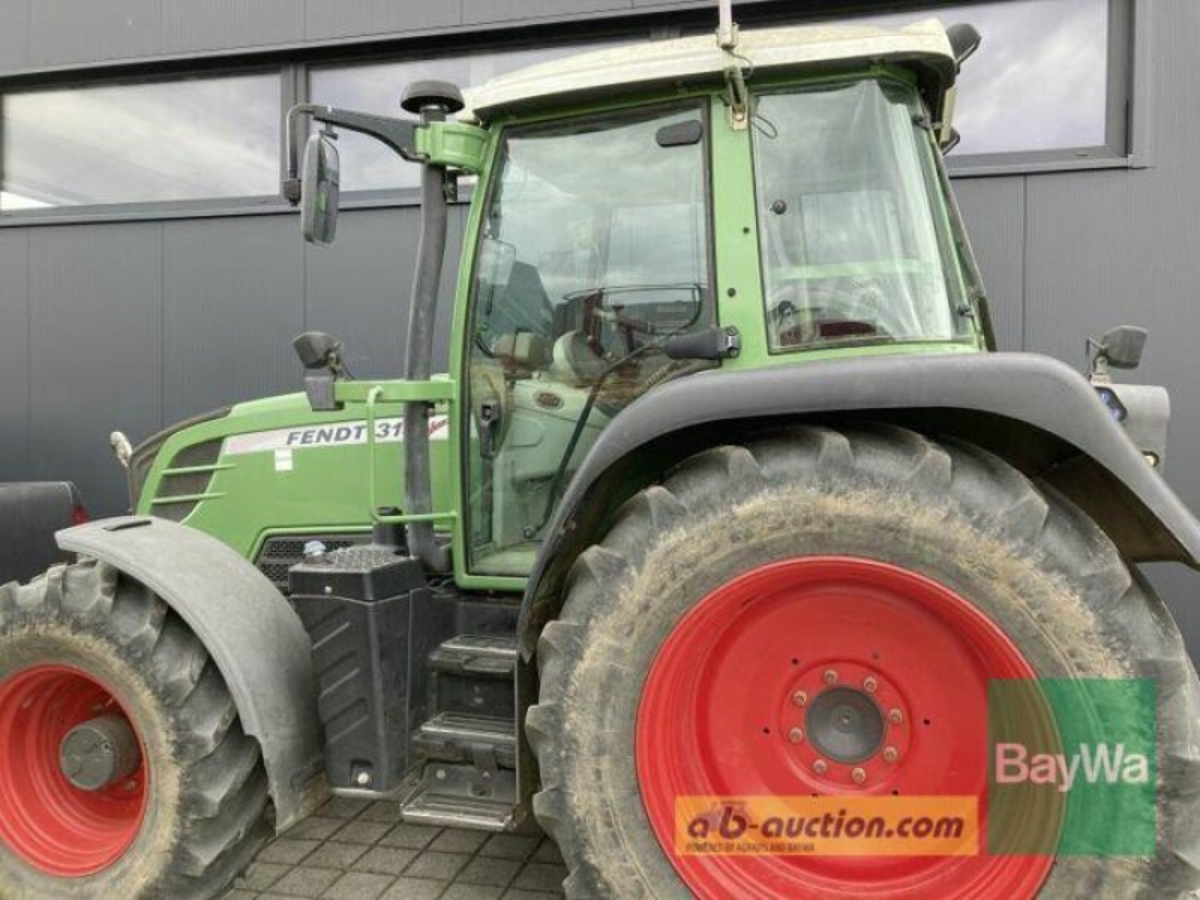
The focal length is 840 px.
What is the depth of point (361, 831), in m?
3.02
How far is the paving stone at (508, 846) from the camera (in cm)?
287.7
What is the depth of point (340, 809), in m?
3.22
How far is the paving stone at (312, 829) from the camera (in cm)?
304.3
